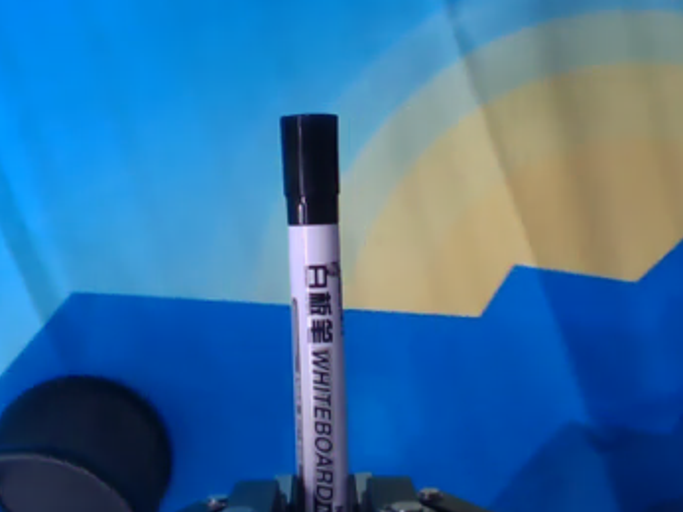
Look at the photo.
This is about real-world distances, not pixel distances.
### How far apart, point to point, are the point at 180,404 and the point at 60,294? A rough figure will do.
Around 8 cm

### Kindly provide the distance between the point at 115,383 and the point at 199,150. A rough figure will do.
Around 12 cm

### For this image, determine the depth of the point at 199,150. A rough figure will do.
Around 40 cm

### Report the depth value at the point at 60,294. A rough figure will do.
Around 41 cm

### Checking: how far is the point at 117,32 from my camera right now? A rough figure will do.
Around 39 cm

